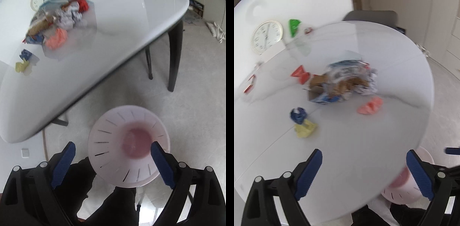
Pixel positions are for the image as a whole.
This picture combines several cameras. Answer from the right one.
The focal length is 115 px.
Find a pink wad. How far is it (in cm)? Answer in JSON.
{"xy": [370, 107], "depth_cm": 24.9}
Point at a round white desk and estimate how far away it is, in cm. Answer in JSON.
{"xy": [347, 134], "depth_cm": 24.4}
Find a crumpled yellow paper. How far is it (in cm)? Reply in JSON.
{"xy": [305, 130], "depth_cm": 23.6}
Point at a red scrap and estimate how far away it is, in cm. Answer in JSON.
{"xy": [300, 74], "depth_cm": 32.3}
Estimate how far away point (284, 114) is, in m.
0.28
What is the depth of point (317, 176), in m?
0.21
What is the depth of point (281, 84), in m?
0.35
